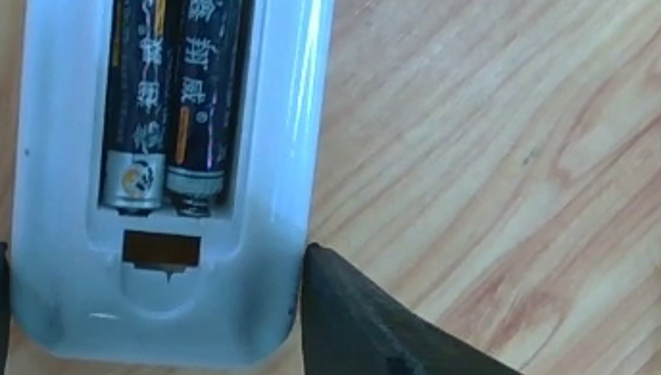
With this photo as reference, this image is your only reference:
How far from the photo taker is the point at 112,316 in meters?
0.13

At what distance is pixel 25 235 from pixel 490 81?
87 millimetres

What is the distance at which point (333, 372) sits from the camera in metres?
0.13

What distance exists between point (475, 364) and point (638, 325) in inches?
3.34

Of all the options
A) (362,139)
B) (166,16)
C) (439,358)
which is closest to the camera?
(439,358)

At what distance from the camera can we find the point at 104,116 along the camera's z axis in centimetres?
12.7

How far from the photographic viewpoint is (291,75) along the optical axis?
13.1 centimetres

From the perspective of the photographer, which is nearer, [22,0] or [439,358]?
[439,358]

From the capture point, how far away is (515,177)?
0.534 ft

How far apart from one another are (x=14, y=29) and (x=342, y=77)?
59 mm

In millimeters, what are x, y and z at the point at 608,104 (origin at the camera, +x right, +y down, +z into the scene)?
(49, -15, 164)

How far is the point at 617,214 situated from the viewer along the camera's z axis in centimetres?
16.9

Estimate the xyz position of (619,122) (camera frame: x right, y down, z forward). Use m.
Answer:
(0.051, -0.012, 0.165)

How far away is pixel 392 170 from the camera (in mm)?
157

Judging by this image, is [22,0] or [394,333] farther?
[22,0]

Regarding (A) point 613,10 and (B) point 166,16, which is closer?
(B) point 166,16

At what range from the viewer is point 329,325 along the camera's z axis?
0.422ft

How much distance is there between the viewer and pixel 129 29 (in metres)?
0.12

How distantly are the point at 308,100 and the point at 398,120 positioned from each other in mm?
27

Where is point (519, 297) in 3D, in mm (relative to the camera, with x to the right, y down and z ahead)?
(35, 21, 168)

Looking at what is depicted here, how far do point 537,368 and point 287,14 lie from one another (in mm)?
88

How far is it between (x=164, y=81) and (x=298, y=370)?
0.211 feet

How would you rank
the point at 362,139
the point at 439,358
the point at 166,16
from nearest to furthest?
the point at 439,358 → the point at 166,16 → the point at 362,139
